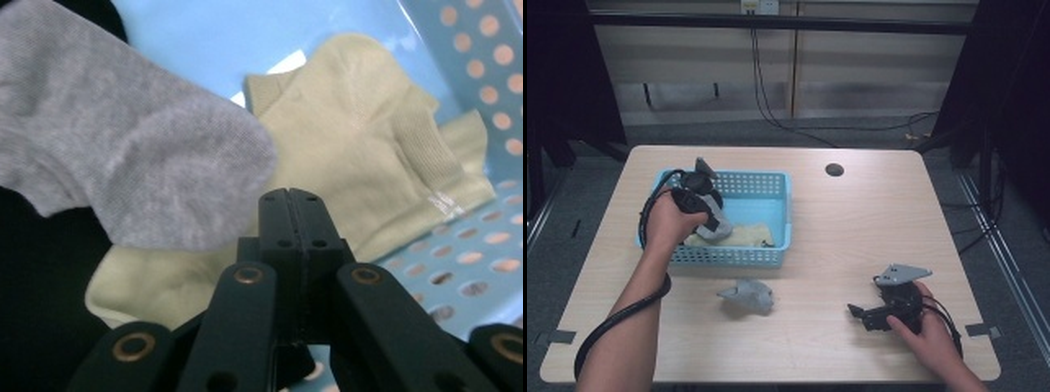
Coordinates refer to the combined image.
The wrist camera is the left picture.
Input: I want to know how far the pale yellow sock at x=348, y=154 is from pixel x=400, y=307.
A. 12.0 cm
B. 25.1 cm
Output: A
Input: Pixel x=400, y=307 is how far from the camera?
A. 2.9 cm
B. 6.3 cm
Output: B
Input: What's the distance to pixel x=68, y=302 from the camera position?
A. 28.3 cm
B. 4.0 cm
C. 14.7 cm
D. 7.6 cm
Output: C
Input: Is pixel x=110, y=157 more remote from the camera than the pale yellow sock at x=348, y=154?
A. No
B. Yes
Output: A
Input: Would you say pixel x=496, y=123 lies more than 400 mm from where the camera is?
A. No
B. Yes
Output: A
